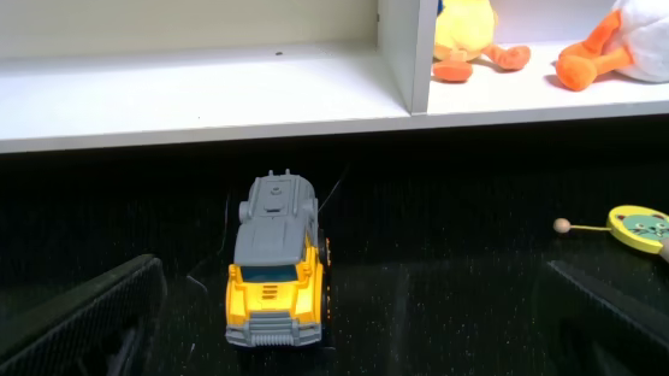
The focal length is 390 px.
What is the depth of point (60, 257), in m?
0.324
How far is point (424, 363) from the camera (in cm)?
23.7
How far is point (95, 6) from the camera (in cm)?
42.3
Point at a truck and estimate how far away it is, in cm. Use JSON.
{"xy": [277, 298], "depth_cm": 22.4}
